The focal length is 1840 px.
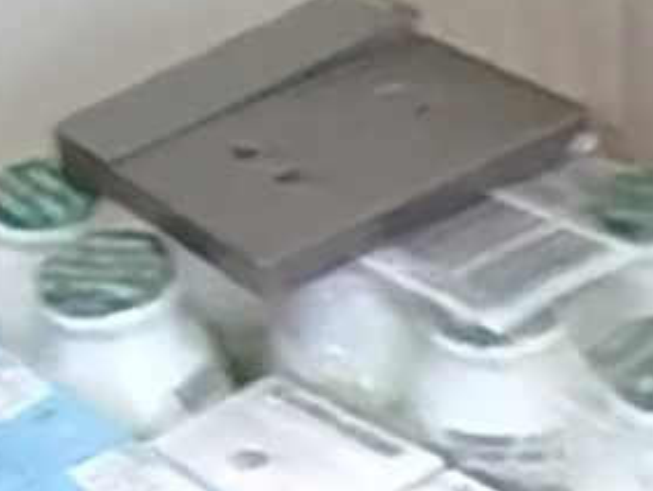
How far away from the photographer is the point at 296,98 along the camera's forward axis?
422 millimetres

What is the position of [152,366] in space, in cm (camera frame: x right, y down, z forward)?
(-3.6, 2.5, 38.6)

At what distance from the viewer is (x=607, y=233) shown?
1.249 feet

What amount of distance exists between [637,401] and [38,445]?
0.112 meters

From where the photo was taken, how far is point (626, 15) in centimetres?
55.9

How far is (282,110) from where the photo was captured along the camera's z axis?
41.7 cm

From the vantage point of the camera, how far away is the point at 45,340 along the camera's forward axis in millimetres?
403

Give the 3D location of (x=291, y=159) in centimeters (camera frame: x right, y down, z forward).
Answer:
(-0.8, -1.9, 40.1)

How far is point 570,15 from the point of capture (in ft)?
1.810

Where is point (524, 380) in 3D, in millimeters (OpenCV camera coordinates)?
(39, 27, 366)

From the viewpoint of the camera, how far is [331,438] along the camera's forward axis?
0.364 metres

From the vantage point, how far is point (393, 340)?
1.252ft

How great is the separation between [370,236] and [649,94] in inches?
8.95

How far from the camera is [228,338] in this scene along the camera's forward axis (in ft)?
1.366

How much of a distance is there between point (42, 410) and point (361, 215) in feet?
0.251

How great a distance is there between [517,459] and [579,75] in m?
0.232
